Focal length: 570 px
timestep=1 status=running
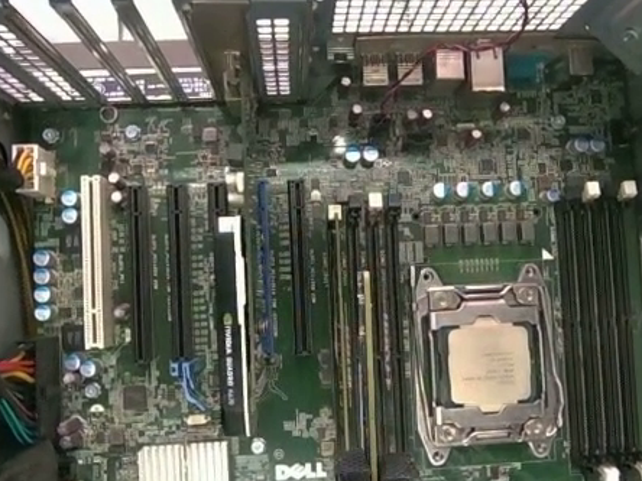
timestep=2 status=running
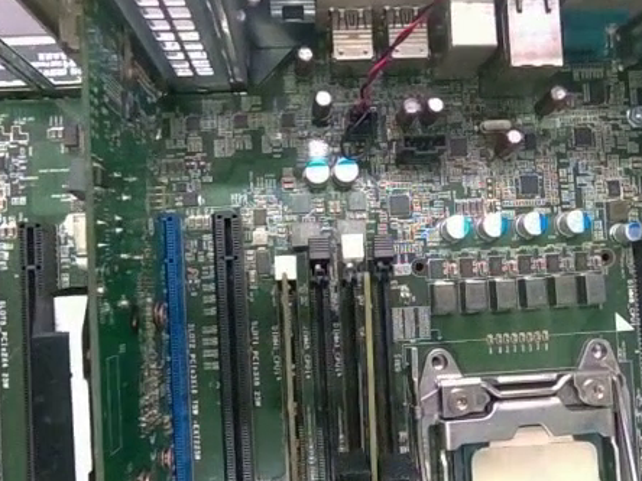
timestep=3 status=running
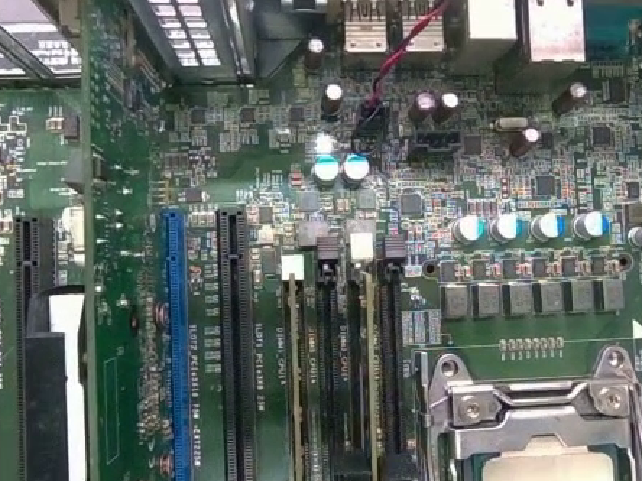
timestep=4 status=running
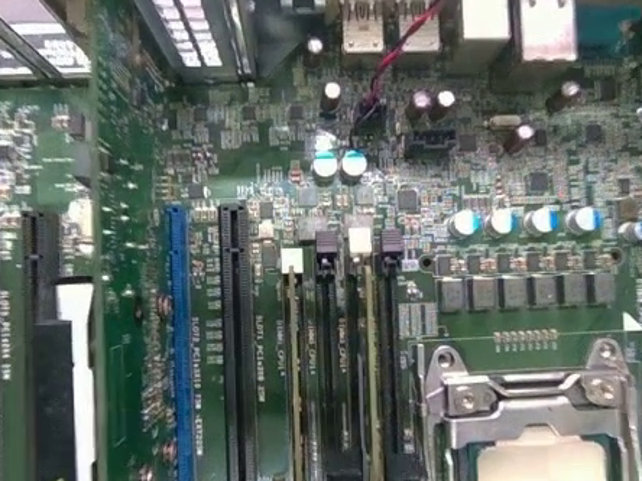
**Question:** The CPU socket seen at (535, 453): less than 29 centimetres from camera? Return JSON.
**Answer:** {"estimate": true}

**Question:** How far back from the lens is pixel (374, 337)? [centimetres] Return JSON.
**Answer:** {"estimate_cm": 18.4}

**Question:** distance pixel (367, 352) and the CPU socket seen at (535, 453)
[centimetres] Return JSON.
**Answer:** {"estimate_cm": 6.4}

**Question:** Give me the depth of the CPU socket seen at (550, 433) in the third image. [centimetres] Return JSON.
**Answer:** {"estimate_cm": 17.5}

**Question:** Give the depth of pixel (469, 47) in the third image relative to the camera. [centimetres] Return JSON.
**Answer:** {"estimate_cm": 17.0}

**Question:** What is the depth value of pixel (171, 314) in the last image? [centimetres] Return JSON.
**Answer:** {"estimate_cm": 17.3}

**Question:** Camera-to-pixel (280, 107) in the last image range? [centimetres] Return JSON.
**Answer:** {"estimate_cm": 19.4}

